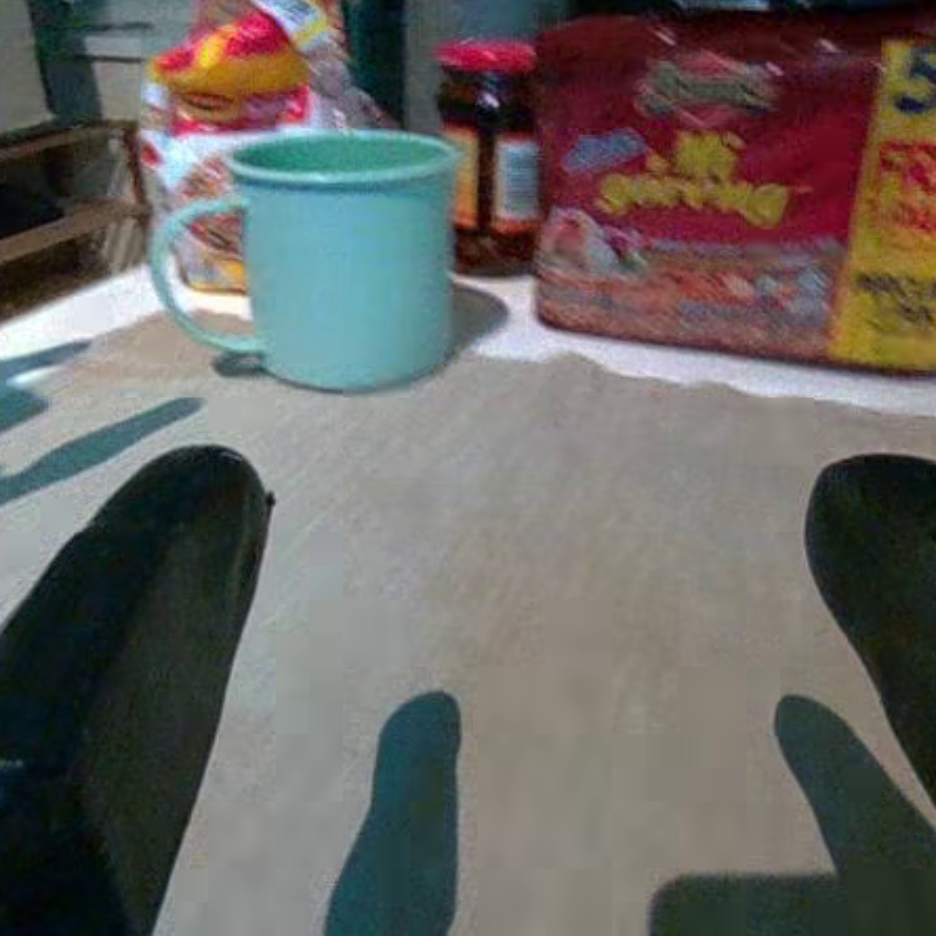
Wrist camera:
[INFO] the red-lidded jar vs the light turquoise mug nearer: The light turquoise mug.
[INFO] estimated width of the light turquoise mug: 103 mm.
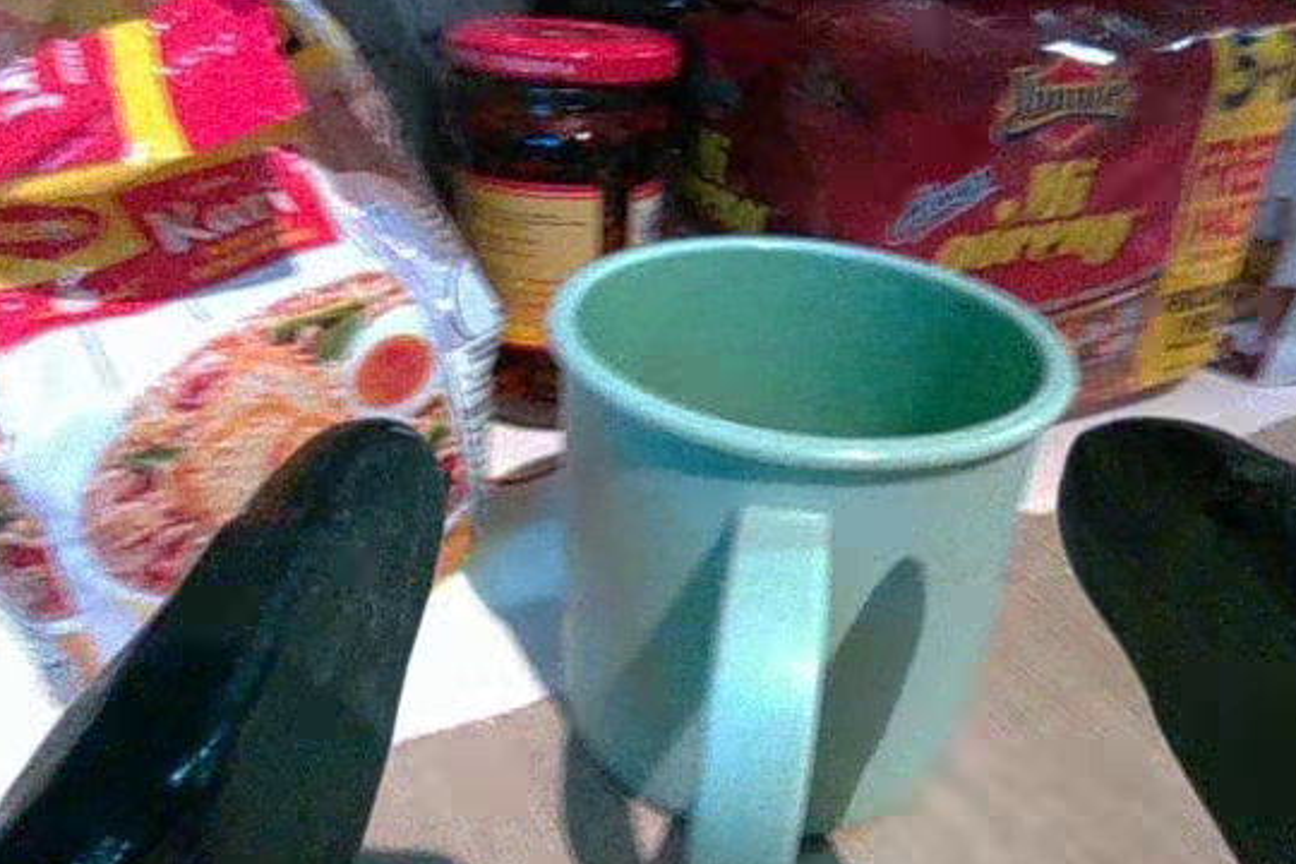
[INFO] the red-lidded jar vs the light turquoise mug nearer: The light turquoise mug.
